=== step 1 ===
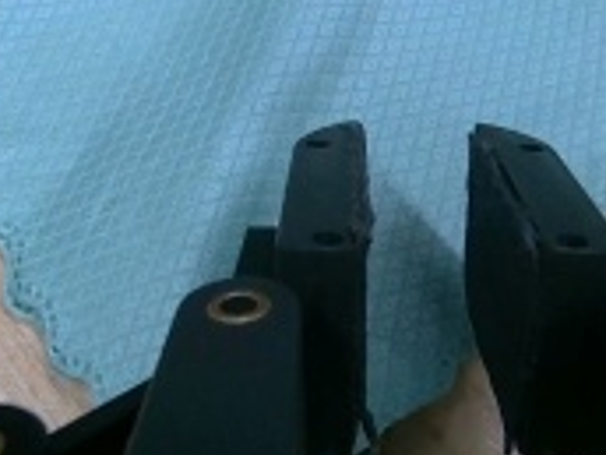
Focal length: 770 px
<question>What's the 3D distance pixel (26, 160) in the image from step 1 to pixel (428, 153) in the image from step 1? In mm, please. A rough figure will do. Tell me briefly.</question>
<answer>About 63 millimetres apart.</answer>
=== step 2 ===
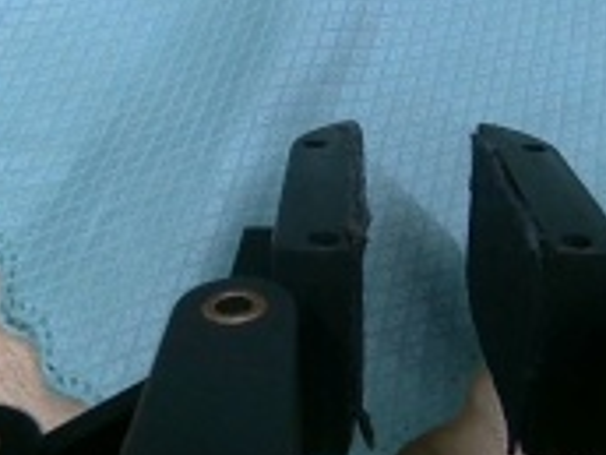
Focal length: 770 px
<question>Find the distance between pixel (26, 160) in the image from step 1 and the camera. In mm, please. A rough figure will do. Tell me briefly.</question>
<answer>Around 124 millimetres.</answer>
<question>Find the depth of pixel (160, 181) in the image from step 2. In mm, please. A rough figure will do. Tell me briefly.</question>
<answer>It's about 119 millimetres away.</answer>
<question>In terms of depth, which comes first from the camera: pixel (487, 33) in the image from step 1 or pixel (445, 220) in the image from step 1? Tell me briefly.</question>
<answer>Pixel (445, 220) in the image from step 1.</answer>
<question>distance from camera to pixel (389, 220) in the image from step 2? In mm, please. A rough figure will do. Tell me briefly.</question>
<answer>About 101 millimetres from the camera.</answer>
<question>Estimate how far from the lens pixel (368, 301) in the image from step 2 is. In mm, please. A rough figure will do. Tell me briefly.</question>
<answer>About 97 millimetres.</answer>
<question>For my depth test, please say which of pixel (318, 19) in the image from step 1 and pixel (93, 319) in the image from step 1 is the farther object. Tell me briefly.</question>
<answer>Pixel (318, 19) in the image from step 1, by depth.</answer>
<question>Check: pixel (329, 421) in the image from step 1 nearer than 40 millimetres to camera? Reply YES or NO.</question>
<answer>NO.</answer>
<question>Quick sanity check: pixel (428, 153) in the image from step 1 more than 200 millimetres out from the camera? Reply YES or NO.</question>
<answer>NO.</answer>
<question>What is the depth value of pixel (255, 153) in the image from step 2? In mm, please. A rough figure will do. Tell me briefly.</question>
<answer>I'd estimate 110 millimetres.</answer>
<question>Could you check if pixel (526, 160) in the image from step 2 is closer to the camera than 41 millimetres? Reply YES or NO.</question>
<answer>NO.</answer>
